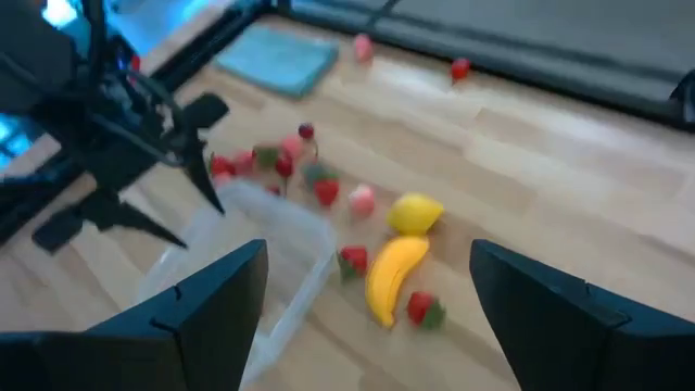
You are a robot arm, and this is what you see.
Sweeping upward from the bottom border of the picture, would the banana be reached after the strawberry at [426, 310]? yes
If a perception system reported the banana's side relative to the gripper in the camera view without error, which side would it report, left or right? right
To open up the sideways distance to the banana, should the arm shift left or right as seen by the wrist camera? left
Which way, right or left, should a helper shove the strawberry at [426, 310], as seen by the camera, so the gap between it and the gripper shrinks? left
